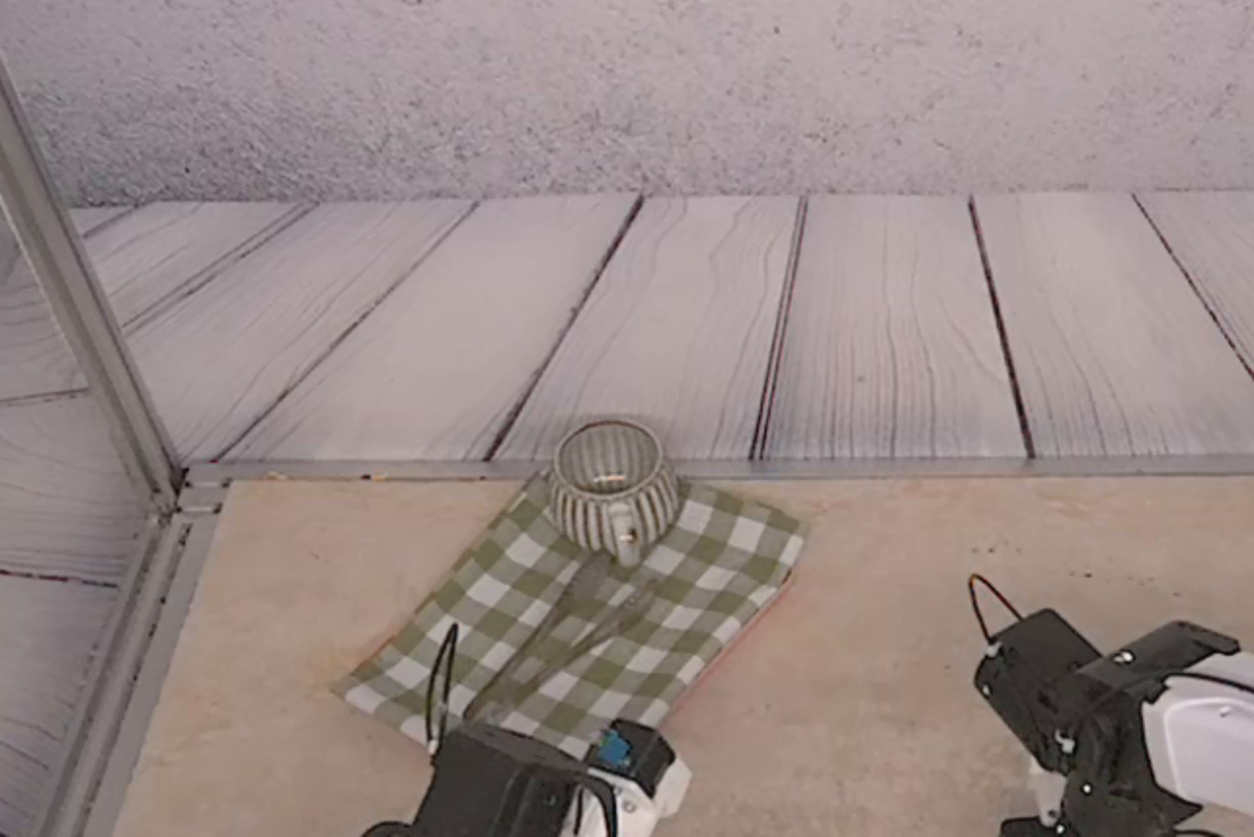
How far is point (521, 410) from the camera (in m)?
1.234
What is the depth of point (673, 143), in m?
1.053
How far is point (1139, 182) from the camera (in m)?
1.075
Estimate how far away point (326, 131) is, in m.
1.038
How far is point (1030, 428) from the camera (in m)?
1.249
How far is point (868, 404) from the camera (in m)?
1.230
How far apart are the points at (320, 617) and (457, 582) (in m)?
0.109
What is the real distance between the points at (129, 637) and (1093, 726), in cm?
81.1
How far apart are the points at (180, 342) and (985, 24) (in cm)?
67.0
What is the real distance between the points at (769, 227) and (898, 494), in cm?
25.4
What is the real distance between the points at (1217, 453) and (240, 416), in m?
0.830
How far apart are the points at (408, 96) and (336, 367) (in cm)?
26.2
